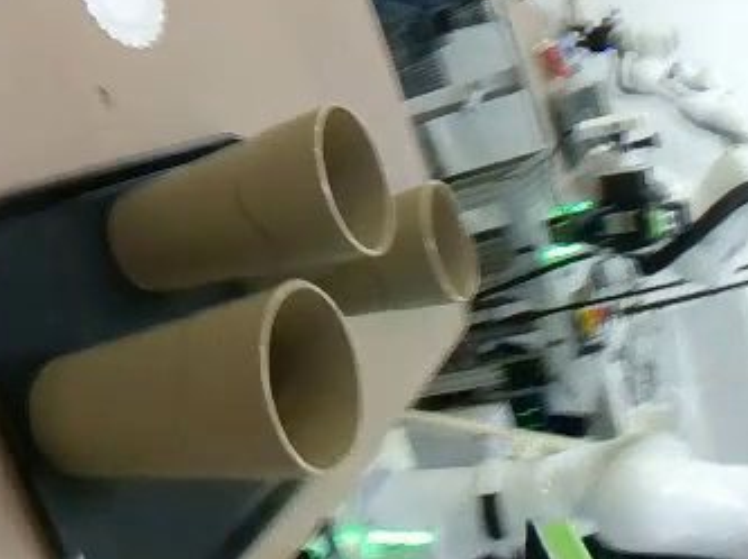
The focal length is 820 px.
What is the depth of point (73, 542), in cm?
39.6
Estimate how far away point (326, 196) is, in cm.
40.6
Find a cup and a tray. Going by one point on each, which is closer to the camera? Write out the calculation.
Cup: pixel (239, 389), depth ≈ 32.4 cm
Tray: pixel (41, 288), depth ≈ 42.2 cm
Depths: 32.4 < 42.2
Closer: cup
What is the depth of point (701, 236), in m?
0.788
